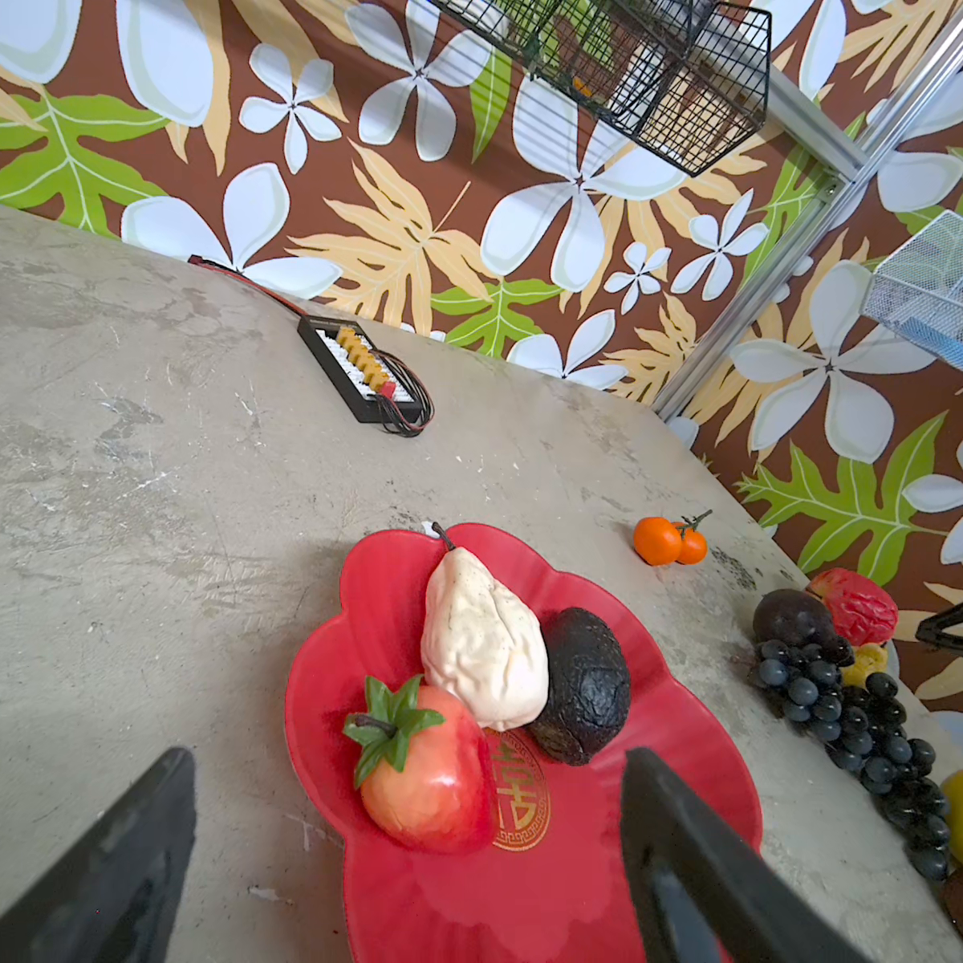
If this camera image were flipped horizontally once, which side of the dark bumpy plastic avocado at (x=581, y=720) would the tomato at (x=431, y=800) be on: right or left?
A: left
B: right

B: right

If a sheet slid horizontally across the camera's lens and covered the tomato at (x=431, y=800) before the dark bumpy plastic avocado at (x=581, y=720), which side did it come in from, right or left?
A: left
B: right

A: left

